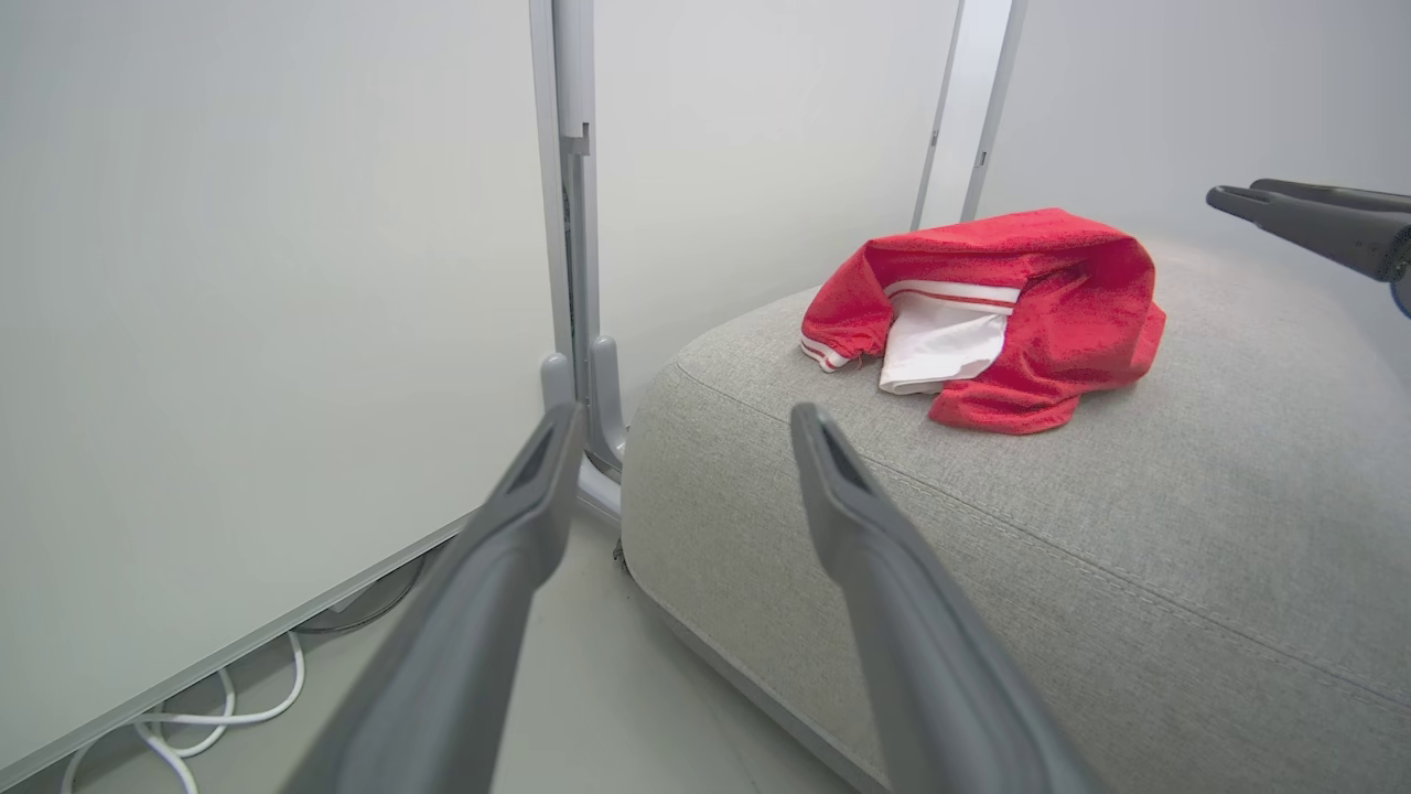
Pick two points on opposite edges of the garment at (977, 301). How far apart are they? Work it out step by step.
Actual span ≈ 13.6 cm
Opposite edges: (963, 224), (1001, 431)
Apparent span = √((1001 - 963)² + (431 - 224)²) = 210 px
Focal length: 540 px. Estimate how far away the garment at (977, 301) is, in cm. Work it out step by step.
Depth = focal length · actual span / apparent span = 540 · 13.6 / 210 = 35.0 cm
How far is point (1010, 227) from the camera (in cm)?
33.9
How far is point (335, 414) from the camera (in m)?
0.484
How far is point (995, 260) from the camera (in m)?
0.331
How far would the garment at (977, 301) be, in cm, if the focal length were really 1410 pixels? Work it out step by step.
Depth = focal length · actual span / apparent span = 1410 · 13.6 / 210 = 91.3 cm
